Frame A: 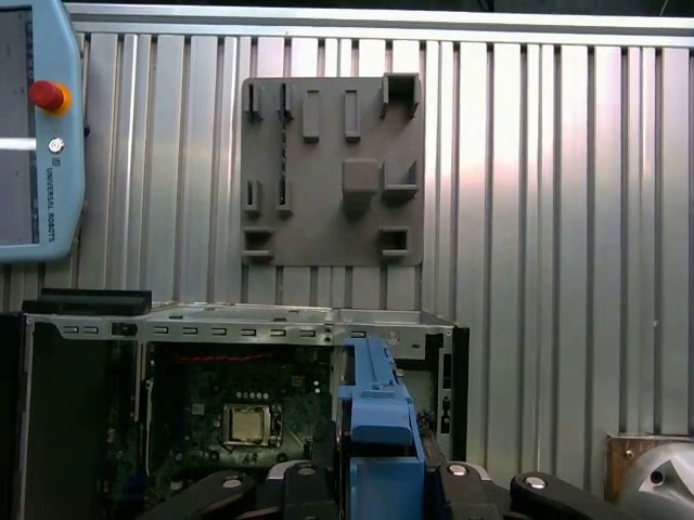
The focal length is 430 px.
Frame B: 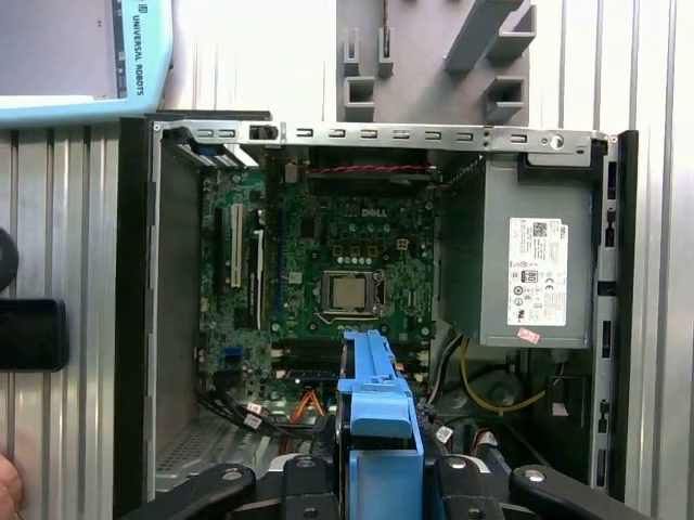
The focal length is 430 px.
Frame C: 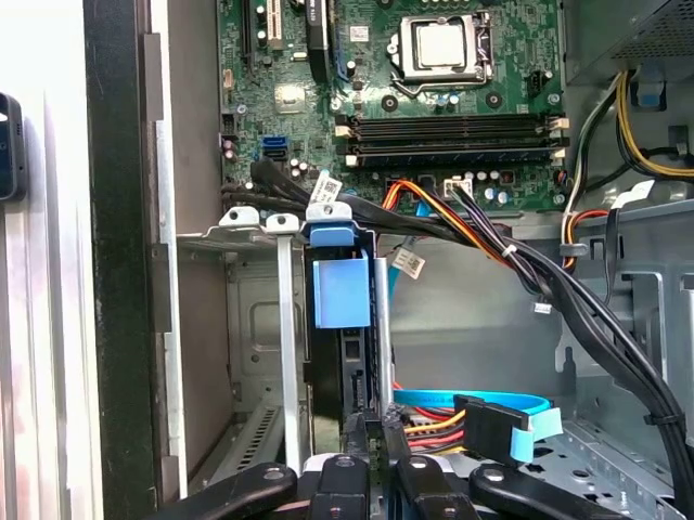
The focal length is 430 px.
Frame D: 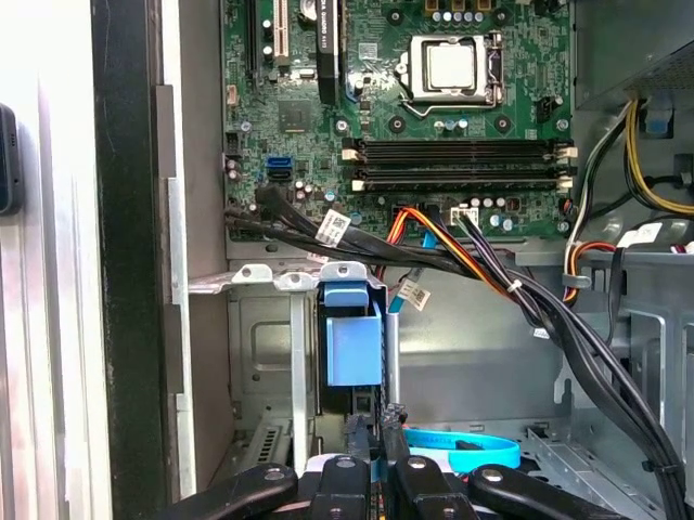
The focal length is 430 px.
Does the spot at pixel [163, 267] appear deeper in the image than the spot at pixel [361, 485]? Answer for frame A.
yes
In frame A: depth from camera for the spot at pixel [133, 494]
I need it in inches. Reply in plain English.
18.3 inches, roughly.
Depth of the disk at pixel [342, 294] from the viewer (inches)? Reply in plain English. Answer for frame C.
Its depth is about 6.5 inches.
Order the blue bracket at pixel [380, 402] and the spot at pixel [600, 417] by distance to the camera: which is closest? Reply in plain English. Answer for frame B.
I'd say the blue bracket at pixel [380, 402].
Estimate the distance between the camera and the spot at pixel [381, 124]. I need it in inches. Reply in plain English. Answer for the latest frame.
Approximately 11.8 inches.
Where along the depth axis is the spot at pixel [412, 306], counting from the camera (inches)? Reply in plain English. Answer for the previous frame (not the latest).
The camera is 12.7 inches from the spot at pixel [412, 306].
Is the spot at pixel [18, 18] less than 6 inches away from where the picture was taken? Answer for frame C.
no
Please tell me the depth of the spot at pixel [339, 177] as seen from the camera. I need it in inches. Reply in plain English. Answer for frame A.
The spot at pixel [339, 177] sits about 19.1 inches away.
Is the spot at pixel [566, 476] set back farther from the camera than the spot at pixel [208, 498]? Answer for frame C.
yes
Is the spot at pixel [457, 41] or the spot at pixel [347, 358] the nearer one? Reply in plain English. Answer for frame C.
The nearer one is the spot at pixel [347, 358].
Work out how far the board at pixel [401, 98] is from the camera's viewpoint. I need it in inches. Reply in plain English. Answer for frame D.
The depth is 11.7 inches.
